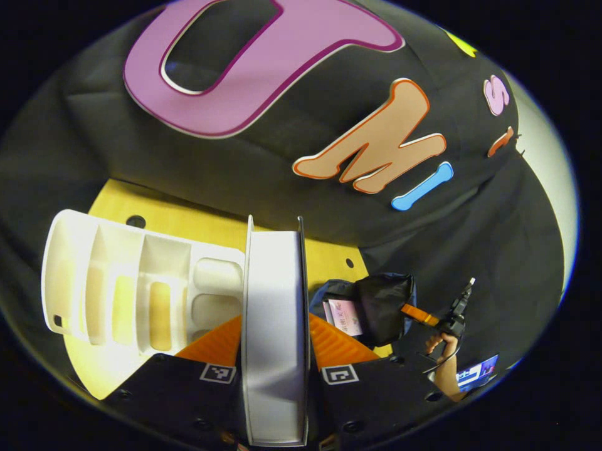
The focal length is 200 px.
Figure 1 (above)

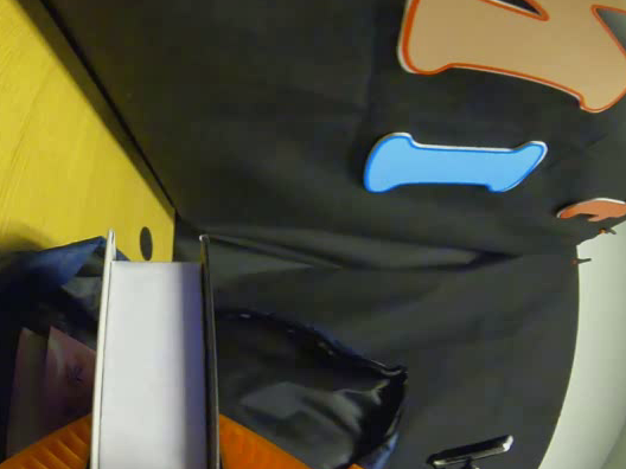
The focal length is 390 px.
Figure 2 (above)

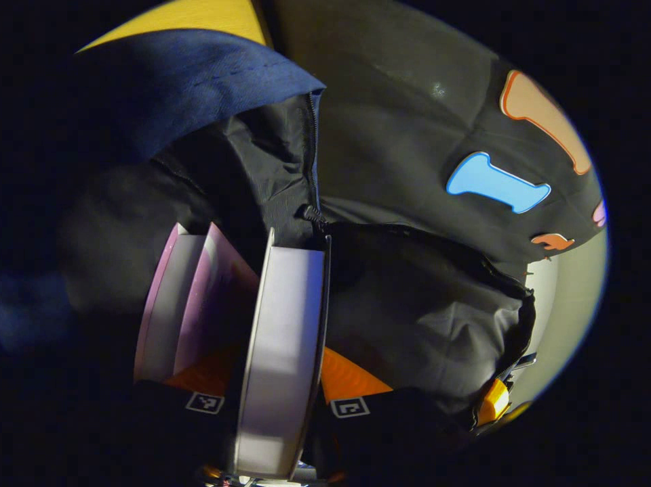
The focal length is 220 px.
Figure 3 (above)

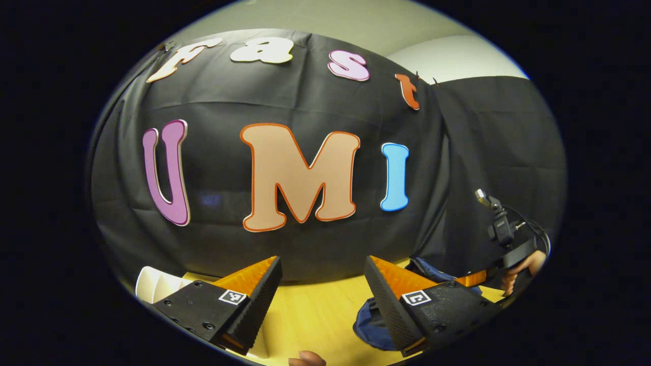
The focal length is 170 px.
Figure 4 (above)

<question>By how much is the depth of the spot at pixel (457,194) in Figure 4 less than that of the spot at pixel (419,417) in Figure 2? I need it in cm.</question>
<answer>31.5 cm</answer>
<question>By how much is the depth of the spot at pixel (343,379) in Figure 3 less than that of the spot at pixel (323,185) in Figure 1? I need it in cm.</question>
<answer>35.4 cm</answer>
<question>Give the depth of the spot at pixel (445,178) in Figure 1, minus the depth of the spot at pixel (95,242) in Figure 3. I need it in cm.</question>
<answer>48.4 cm</answer>
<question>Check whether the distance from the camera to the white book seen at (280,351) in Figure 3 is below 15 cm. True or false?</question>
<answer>true</answer>
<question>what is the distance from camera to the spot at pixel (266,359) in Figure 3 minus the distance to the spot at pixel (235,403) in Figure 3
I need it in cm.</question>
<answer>3.3 cm</answer>
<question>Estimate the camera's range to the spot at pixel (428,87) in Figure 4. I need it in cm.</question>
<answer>72.2 cm</answer>
